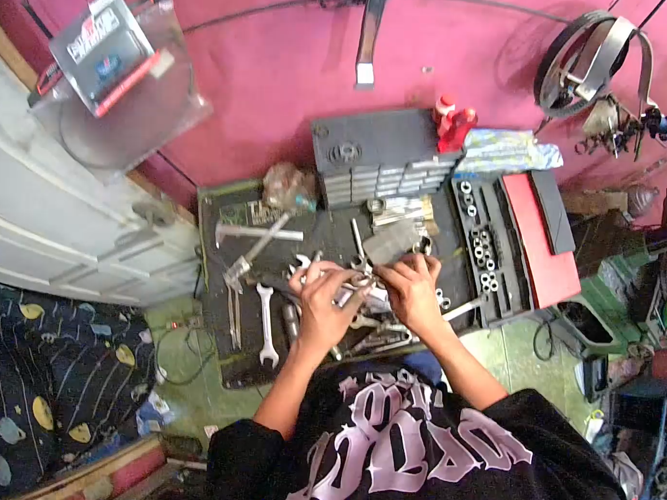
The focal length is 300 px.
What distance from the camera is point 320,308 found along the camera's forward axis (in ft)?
1.355

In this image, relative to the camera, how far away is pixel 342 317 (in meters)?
0.429

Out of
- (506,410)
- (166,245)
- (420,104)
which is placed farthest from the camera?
(166,245)

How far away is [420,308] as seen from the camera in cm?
45.5

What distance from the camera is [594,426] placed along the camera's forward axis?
104.3 cm

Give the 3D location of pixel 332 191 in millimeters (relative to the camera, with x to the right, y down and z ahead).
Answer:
(-3, -124, 628)

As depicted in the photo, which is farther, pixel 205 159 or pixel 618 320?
pixel 618 320

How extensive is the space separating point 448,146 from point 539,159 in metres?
0.384

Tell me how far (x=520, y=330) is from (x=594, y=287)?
0.518 meters

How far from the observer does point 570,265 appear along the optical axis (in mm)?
634

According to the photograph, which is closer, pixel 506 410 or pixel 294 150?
pixel 506 410

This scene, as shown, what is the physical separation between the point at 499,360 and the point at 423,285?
1213 mm

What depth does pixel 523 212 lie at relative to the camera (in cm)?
68.6

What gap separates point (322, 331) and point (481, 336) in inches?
48.26

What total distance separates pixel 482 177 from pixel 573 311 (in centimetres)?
115.4

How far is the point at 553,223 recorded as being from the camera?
644 mm

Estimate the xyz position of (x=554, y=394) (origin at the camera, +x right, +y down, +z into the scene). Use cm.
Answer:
(123.0, 85.9, 120.3)

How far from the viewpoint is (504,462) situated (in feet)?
0.654

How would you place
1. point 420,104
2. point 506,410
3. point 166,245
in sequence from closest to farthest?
point 506,410, point 420,104, point 166,245

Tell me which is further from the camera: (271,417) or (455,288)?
(455,288)

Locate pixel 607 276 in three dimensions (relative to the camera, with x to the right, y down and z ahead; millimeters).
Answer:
(1128, 131, 841)

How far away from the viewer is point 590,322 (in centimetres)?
113.0

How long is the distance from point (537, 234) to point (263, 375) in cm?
78.7
